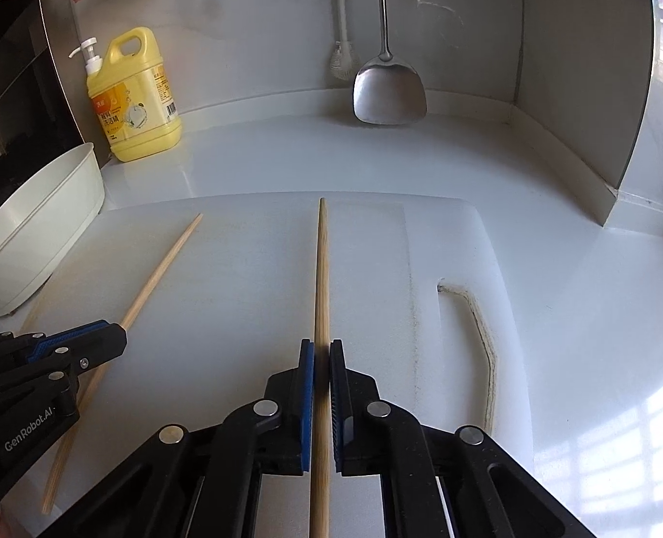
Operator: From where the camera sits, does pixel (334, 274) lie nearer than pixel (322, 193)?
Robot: Yes.
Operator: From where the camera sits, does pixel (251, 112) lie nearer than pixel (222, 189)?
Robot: No.
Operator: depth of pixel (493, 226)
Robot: 8.5 inches.
